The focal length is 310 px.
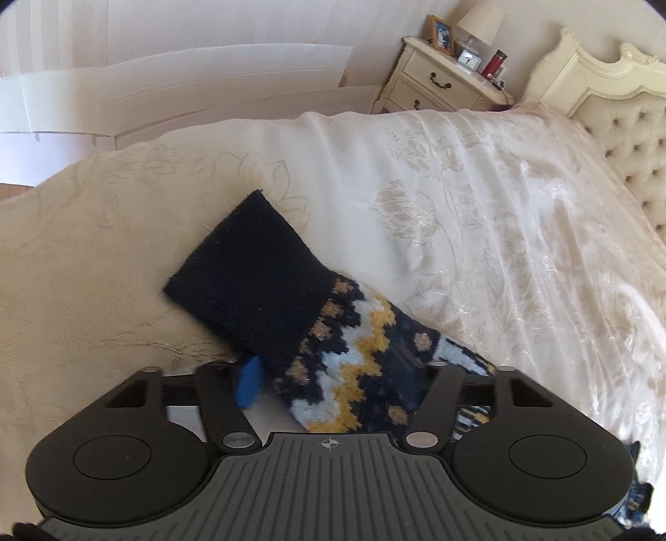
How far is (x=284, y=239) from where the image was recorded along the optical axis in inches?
5.87

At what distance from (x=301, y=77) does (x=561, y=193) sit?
93.7 centimetres

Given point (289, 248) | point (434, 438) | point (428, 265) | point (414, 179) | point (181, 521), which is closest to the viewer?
point (181, 521)

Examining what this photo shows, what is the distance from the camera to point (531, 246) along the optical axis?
306 millimetres

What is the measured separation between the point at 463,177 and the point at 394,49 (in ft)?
4.323

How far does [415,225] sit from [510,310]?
11.2 cm

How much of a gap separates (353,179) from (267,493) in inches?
7.24

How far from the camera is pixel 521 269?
254mm

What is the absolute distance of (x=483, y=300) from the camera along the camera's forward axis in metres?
0.214

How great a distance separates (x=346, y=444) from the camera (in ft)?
0.197

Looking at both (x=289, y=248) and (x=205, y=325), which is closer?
(x=205, y=325)

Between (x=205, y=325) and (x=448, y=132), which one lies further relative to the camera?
(x=448, y=132)

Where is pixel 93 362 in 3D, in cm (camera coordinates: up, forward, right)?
(-3.2, 8.8, -8.8)

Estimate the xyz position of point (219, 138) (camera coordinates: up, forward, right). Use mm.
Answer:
(86, 169, -68)

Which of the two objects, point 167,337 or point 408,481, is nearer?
point 408,481

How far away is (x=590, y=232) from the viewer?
18.93 inches

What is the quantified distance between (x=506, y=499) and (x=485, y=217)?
0.263 meters

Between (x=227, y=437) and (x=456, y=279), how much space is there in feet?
0.617

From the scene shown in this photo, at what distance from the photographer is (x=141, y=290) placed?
0.109 metres

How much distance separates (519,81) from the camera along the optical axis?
43.36 inches

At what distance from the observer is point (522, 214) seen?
32.3 centimetres

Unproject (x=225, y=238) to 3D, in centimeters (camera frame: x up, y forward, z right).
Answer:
(1.8, 13.4, -4.7)

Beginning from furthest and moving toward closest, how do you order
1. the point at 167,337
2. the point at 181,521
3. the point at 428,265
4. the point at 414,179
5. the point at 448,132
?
the point at 448,132
the point at 414,179
the point at 428,265
the point at 167,337
the point at 181,521
